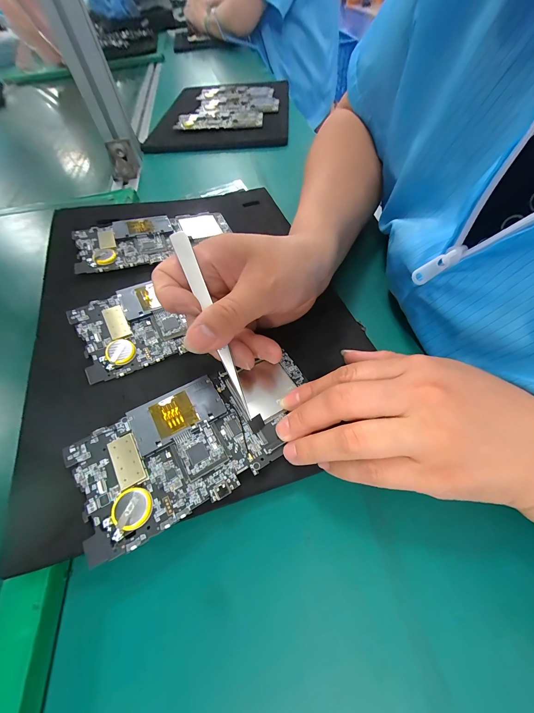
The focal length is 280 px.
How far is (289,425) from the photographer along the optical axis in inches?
6.67

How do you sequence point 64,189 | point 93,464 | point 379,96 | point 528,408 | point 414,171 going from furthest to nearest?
1. point 64,189
2. point 379,96
3. point 414,171
4. point 93,464
5. point 528,408

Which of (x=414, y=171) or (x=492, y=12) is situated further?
(x=414, y=171)

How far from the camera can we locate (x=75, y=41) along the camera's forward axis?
0.378 m

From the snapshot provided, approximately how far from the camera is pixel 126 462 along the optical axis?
16.1 centimetres

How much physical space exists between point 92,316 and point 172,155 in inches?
14.75

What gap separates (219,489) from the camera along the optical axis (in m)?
0.159

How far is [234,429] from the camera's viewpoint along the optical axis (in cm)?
18.0

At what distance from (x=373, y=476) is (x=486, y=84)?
231mm

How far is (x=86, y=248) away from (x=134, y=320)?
110mm

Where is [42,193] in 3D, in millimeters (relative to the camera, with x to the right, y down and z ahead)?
(-909, -657, 1119)

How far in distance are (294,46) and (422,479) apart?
1150 millimetres

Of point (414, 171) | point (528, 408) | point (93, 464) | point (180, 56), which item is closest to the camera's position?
point (528, 408)

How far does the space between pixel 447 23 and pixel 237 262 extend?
7.71 inches

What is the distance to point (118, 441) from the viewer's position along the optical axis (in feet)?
0.549

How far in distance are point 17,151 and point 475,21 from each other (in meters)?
1.223

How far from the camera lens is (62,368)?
20.1 cm

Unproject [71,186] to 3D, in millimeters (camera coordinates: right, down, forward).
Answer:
(-810, -704, 1148)

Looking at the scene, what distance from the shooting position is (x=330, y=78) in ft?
3.061

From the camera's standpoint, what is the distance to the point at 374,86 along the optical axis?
240 mm

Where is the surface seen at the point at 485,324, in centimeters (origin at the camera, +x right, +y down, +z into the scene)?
(13.8, -2.0, 17.5)

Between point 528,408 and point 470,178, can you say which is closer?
point 528,408

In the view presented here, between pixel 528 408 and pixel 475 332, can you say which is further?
pixel 475 332
